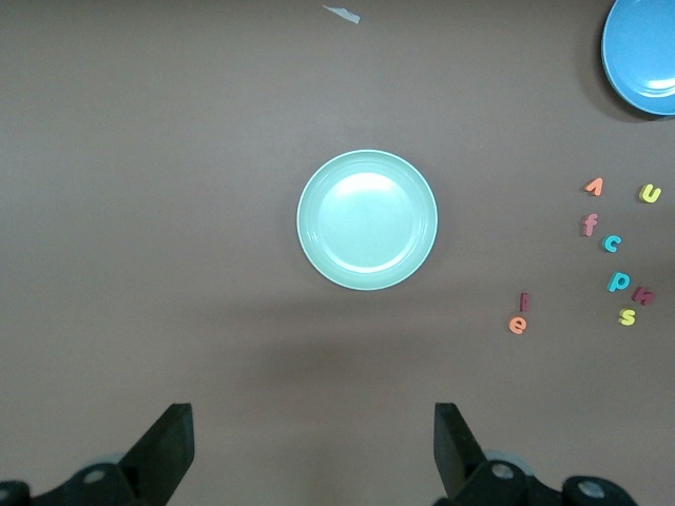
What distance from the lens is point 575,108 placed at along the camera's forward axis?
1.912ft

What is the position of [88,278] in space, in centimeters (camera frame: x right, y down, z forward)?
(-37.7, 3.1, 60.5)

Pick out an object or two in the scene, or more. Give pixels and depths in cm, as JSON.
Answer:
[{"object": "green plate", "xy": [368, 220], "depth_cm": 59.4}]

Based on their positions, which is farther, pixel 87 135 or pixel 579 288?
pixel 579 288

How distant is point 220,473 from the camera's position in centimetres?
64.8

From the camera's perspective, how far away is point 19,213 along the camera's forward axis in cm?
59.1

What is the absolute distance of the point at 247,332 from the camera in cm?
61.8

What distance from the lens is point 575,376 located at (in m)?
0.64

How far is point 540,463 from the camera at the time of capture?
0.65 metres

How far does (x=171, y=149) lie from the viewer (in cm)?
58.2

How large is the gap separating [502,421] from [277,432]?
35.5cm

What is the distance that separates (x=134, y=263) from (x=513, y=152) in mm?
578

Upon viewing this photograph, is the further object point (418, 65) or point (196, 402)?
point (196, 402)

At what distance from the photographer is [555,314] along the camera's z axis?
62.2cm

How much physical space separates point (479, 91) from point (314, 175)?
0.866 feet

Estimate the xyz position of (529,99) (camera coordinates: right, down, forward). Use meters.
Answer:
(0.271, -0.226, 0.580)

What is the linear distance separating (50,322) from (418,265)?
557mm
